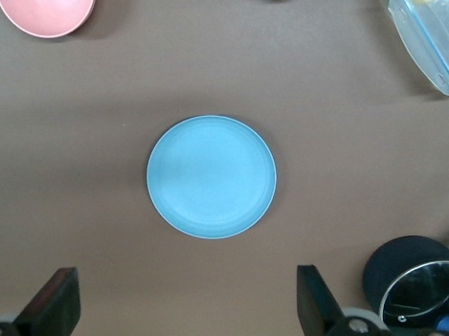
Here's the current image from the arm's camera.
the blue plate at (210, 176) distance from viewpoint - 59.7 cm
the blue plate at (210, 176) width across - 20.4 cm
